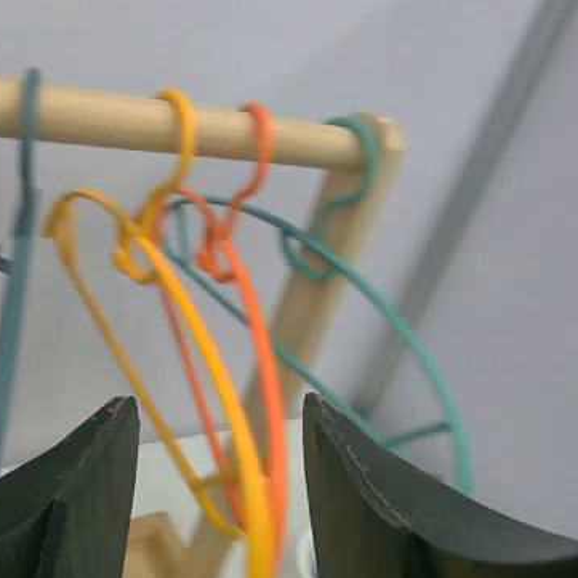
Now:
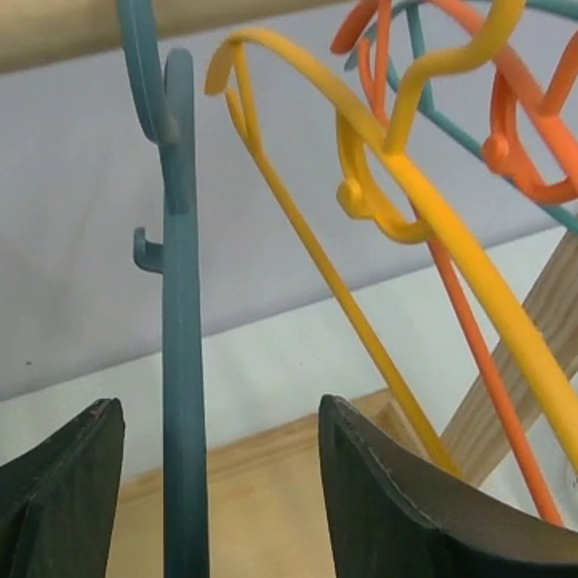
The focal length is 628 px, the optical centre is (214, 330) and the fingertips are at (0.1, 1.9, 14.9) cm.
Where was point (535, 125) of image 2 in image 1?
[219, 244]
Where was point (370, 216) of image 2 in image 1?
[128, 272]
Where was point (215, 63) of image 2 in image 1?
[53, 213]
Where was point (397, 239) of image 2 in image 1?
[142, 282]
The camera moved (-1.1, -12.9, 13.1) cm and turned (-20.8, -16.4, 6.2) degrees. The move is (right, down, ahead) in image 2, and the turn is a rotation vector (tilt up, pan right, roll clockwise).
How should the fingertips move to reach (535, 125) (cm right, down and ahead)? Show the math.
In image 1: (219, 244)
Lens distortion: small
Without the rotation = (219, 244) rotated by (20.8, 16.4, -6.2) degrees = (394, -35)
Disparity in y = -35 - 125 = -160 px
Pixels from centre = -35 - 330 = -365 px
Depth = (focal length × move down - pixels from centre × move ahead) / disparity = (628 × (-12.9) - (-365) × 13.1) / (-160) = (-8101.2 - (-4781.5)) / (-160) = -3319.7 / (-160) = 20.7 cm
Right of the camera ≈ 10.7 cm
Down from the camera ≈ -6.9 cm
From the fingertips = (right, down, depth) - fingertips = (10.7, -6.9, 20.7) - (0.1, 1.9, 14.9) = (10.6, -8.8, 5.8) cm
Between the fingers? no
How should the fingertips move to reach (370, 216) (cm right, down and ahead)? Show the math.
In image 1: (128, 272)
Lens distortion: small
Without the rotation = (128, 272) rotated by (20.8, 16.4, -6.2) degrees = (291, 22)
Disparity in y = 22 - 216 = -194 px
Pixels from centre = 22 - 330 = -308 px
Depth = (focal length × move down - pixels from centre × move ahead) / disparity = (628 × (-12.9) - (-308) × 13.1) / (-194) = (-8101.2 - (-4034.8)) / (-194) = -4066.4 / (-194) = 21.0 cm
Right of the camera = (x - centre x) × depth / focal length = (370 - 214) × 21.0 / 628 = 5.2 cm
Down from the camera = (y - centre y) × depth / focal length = (216 - 330) × 21.0 / 628 = -3.8 cm
From the fingertips = (right, down, depth) - fingertips = (5.2, -3.8, 21.0) - (0.1, 1.9, 14.9) = (5.1, -5.7, 6.1) cm
Between the fingers? no
